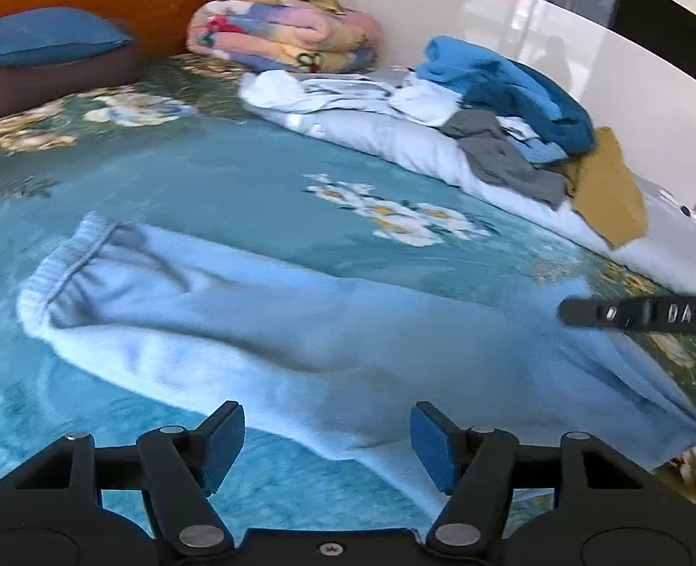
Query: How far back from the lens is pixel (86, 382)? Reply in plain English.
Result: I'd say 205mm.
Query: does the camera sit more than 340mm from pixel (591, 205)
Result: yes
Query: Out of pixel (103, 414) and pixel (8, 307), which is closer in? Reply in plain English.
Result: Pretty sure it's pixel (103, 414).
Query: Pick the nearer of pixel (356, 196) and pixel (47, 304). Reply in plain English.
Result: Pixel (47, 304) is the nearer one.
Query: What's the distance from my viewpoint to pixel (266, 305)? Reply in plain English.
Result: About 275mm.
